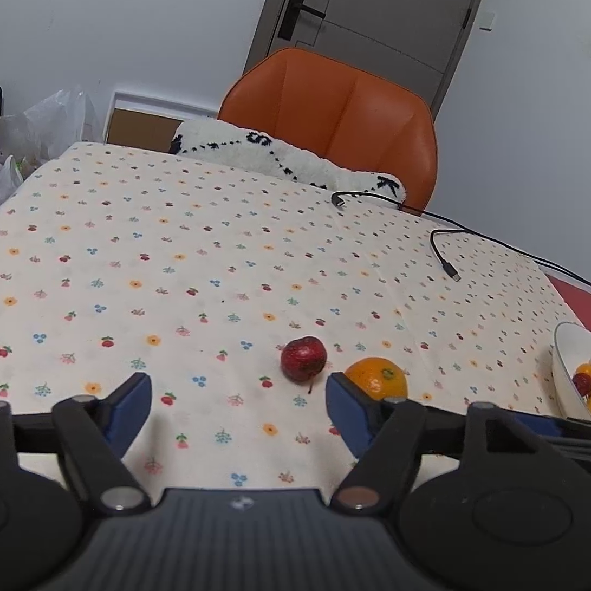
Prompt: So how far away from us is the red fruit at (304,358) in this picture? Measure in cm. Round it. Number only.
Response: 21

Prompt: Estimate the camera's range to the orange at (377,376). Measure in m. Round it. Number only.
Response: 0.20

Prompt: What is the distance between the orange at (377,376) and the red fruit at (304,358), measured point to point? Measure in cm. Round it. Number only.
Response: 4

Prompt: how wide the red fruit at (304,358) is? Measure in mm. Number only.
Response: 25

